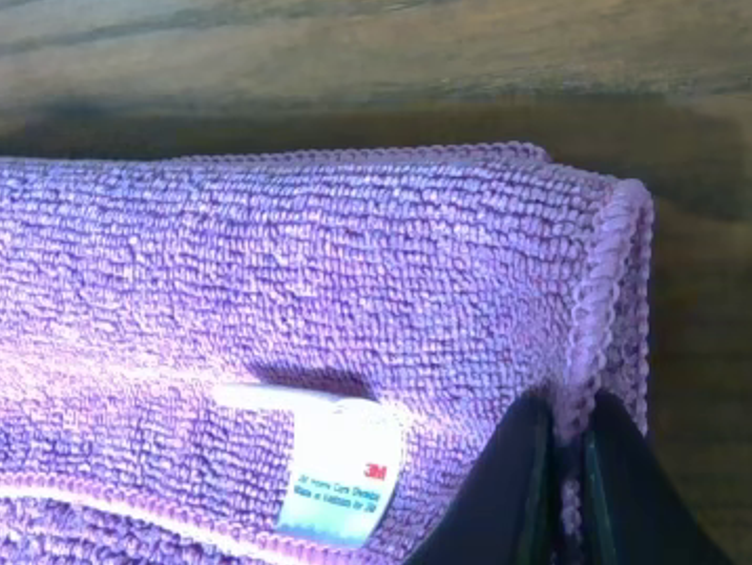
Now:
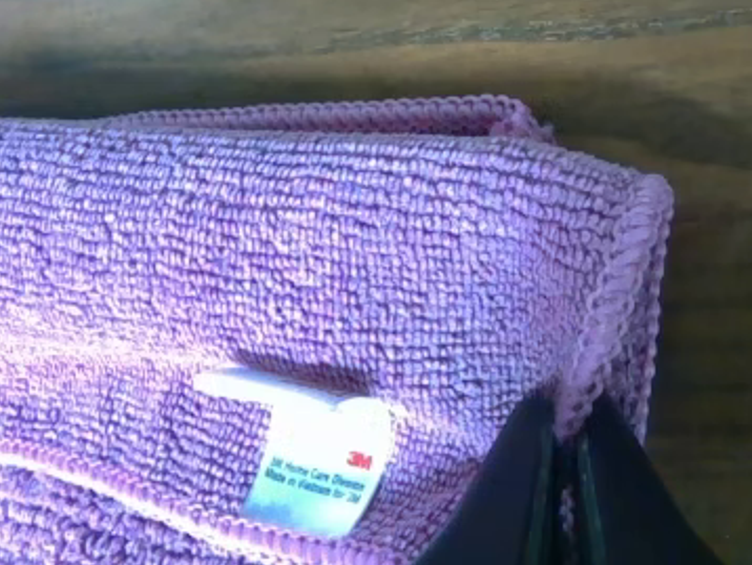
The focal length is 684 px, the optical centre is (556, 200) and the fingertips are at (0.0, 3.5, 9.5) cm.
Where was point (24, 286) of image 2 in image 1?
[63, 306]
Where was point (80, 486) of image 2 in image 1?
[118, 515]
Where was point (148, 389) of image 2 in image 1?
[176, 418]
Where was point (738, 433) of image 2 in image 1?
out of view
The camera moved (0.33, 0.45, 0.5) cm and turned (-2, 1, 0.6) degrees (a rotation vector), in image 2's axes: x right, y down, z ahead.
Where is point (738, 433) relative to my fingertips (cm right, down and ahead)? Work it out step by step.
Match in image 1: out of view, so can't triangulate
Depth ≈ 9.4 cm
Right of the camera = (x - centre x) · depth / focal length = (738 - 556) · 9.4 / 684 = 2.5 cm
Down from the camera = (y - centre y) · depth / focal length = (433 - 200) · 9.4 / 684 = 3.2 cm
From the fingertips = (right, down, depth) - fingertips = (2.5, 3.2, 9.4) - (0.0, 3.5, 9.5) = (2.5, -0.3, -0.1) cm
Would the fingertips close on that exact spot? maybe
